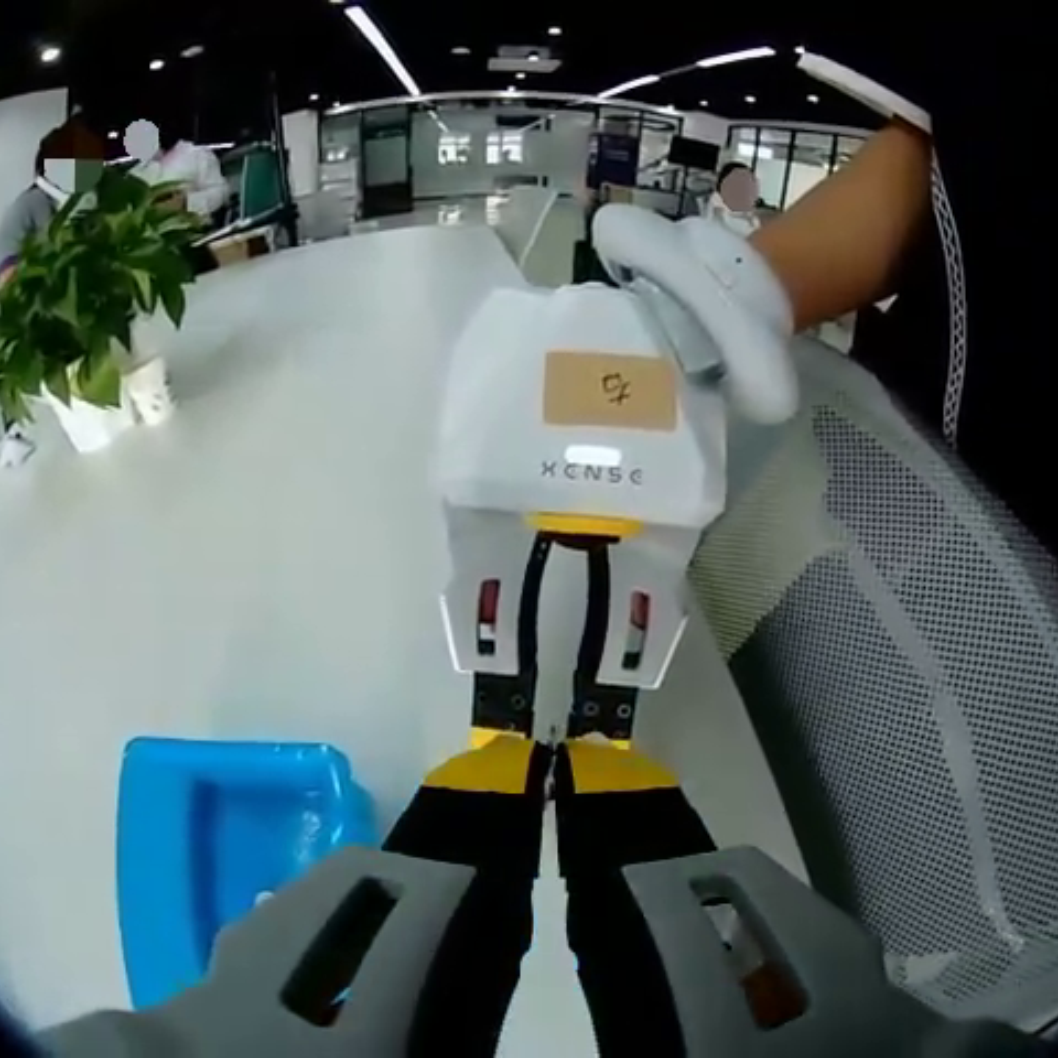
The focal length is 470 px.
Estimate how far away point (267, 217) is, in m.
1.111
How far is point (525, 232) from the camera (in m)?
0.921
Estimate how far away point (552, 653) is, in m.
0.248
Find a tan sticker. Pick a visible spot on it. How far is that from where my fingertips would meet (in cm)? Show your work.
Where the fingertips would meet: pixel (558, 749), depth ≈ 11.6 cm
Tan sticker: pixel (589, 386), depth ≈ 8.7 cm
Ahead = object depth − fingertip depth = 8.7 − 11.6 = -2.9 cm
Right of the fingertips ≈ 0.5 cm
Down from the fingertips ≈ -8.7 cm
Distance = √(ahead² + right² + down²) = √((-2.9)² + 0.5² + (-8.7)²) = 9.2 cm
